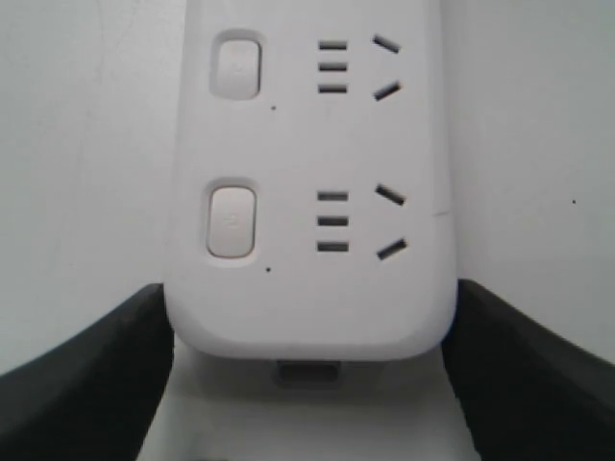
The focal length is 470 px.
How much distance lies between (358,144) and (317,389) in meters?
0.069

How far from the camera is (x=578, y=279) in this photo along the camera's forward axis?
141 mm

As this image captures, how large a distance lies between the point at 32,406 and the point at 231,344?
3.9 cm

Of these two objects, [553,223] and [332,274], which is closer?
[332,274]

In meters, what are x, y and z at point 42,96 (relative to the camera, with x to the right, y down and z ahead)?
(-0.085, -0.037, 0.155)

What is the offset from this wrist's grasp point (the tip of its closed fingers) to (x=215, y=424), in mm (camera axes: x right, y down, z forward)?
(-26, 27, 11)

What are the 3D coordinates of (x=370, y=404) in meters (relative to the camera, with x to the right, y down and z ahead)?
(0.018, 0.054, 0.132)

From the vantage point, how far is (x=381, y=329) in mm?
100

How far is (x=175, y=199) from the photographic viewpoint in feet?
0.361

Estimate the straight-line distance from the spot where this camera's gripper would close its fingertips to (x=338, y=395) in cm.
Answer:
2.5

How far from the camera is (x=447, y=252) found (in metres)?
0.107

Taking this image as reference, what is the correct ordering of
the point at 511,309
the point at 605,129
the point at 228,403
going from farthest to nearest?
the point at 605,129
the point at 228,403
the point at 511,309

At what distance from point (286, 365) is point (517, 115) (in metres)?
0.107

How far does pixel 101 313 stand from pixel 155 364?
0.185ft

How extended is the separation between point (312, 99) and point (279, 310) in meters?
0.051

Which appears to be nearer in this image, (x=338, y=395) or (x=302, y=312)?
(x=302, y=312)

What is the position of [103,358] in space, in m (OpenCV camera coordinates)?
(-0.036, 0.026, 0.084)

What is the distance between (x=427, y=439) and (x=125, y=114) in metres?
0.132

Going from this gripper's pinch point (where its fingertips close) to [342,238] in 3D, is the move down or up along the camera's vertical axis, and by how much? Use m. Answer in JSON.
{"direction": "up", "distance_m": 0.025}

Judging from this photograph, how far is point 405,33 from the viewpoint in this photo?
122mm

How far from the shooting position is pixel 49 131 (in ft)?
0.499

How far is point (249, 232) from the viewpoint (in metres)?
0.106

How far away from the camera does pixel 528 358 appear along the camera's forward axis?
0.277 feet

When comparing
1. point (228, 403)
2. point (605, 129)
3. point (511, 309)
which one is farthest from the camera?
point (605, 129)

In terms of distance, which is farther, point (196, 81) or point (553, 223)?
point (553, 223)

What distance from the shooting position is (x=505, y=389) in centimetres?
8.6

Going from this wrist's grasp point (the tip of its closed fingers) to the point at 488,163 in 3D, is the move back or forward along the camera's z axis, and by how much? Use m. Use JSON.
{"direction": "forward", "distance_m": 0.031}
